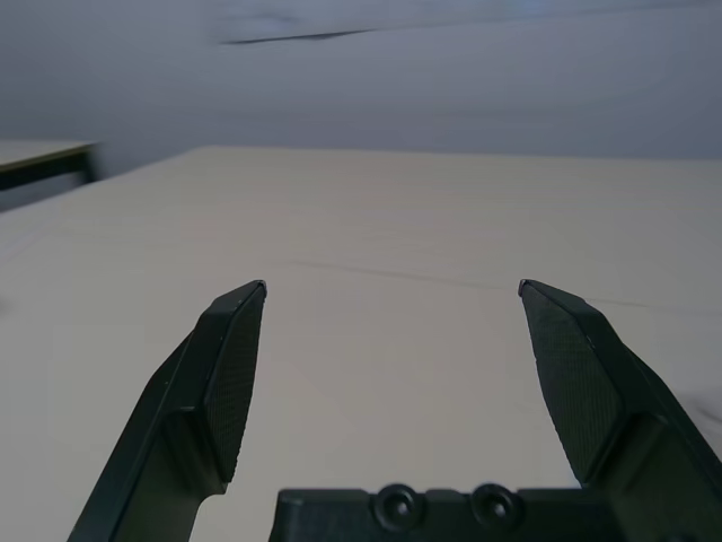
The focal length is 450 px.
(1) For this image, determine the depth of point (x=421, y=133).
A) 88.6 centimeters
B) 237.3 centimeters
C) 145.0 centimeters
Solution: A
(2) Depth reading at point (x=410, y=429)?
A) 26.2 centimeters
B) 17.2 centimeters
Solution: A
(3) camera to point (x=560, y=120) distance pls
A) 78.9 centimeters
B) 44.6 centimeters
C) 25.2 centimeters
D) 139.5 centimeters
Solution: A
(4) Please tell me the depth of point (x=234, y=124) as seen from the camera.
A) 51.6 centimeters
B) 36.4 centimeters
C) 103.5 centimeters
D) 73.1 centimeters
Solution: C
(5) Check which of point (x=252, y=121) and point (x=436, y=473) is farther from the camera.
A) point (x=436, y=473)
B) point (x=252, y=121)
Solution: B
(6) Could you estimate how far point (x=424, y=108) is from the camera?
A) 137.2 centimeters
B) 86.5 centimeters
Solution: B
